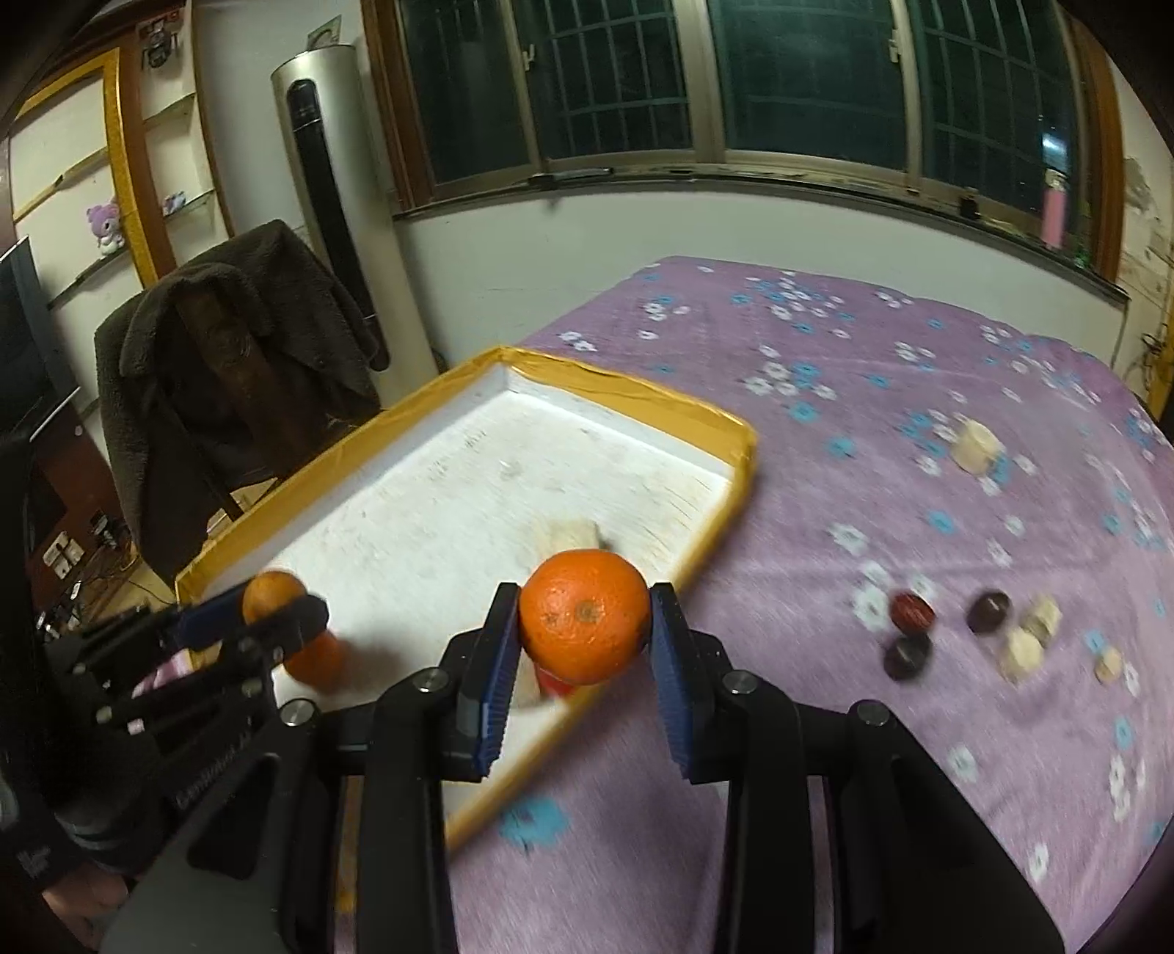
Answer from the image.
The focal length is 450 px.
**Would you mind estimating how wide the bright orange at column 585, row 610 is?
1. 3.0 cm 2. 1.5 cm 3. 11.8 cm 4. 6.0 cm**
1

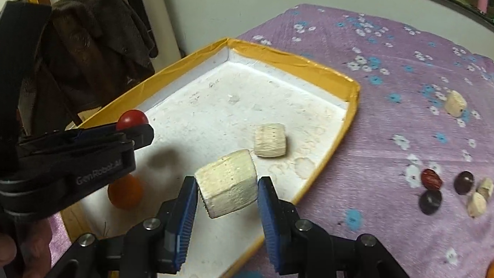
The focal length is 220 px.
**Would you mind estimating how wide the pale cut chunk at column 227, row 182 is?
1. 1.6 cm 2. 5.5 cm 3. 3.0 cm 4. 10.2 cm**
3

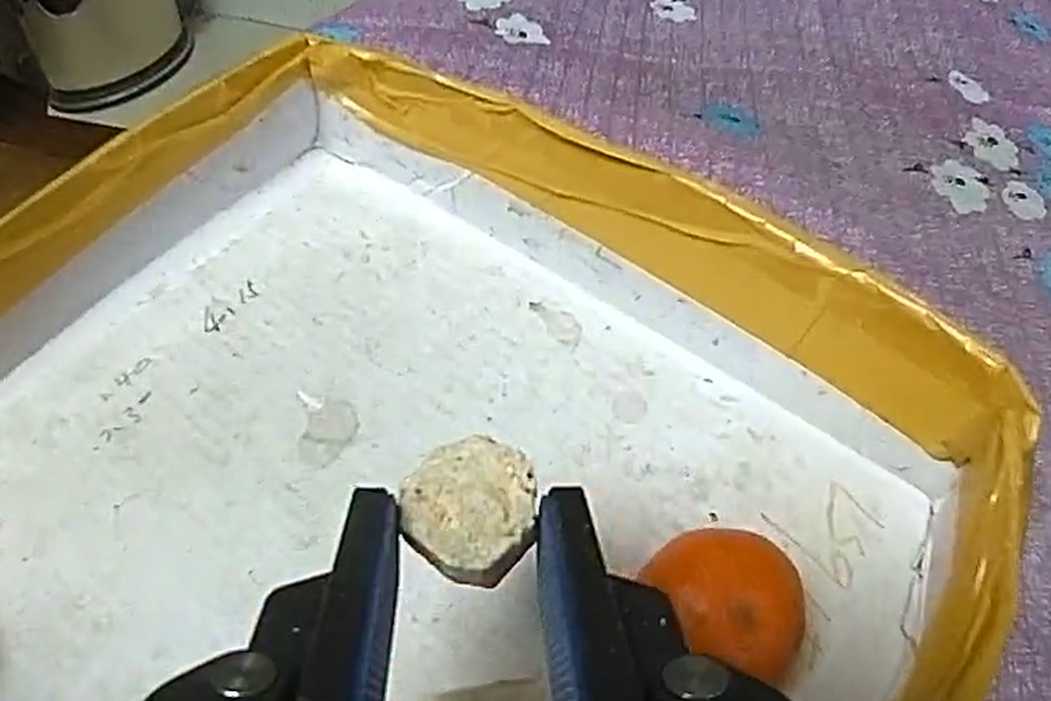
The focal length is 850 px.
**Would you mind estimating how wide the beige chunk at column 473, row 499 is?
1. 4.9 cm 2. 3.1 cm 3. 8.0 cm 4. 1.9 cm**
4

